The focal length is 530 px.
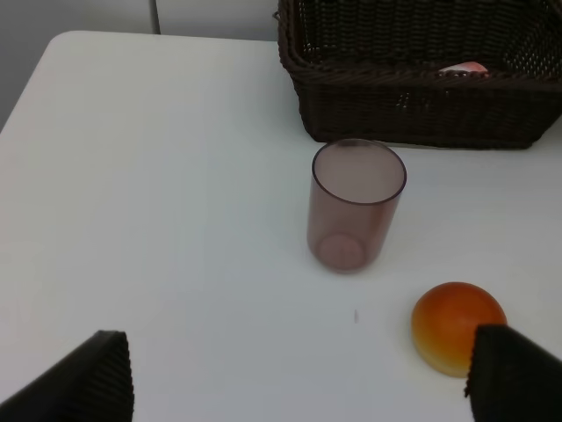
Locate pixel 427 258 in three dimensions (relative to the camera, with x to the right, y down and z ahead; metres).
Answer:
(0.130, 0.044, 0.474)

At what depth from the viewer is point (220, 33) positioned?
0.71 metres

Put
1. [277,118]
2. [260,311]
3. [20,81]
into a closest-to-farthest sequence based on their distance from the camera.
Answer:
[260,311]
[277,118]
[20,81]

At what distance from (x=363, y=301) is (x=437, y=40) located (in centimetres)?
35.4

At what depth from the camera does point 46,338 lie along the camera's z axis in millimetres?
408

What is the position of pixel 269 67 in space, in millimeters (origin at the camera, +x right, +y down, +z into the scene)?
(-13, -171, 648)

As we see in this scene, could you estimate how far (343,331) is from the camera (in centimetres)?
42.3

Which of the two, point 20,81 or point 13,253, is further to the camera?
point 20,81

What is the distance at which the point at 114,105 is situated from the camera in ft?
1.93

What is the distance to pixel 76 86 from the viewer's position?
607 mm

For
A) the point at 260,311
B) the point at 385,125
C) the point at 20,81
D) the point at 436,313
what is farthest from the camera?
the point at 20,81

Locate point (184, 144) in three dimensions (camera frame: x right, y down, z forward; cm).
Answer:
(-9.8, -6.6, 55.3)

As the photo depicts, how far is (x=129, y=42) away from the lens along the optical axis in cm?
66.8

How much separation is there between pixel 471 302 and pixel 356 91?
0.21 meters

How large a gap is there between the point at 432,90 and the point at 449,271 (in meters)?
0.16

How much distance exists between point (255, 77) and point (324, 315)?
12.61 inches

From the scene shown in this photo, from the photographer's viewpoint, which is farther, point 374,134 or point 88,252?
point 374,134

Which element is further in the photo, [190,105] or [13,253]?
[190,105]

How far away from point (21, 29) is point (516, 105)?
620 millimetres

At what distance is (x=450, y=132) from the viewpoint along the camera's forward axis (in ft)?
1.75

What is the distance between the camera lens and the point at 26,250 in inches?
18.09

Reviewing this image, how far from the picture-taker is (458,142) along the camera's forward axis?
1.802 feet
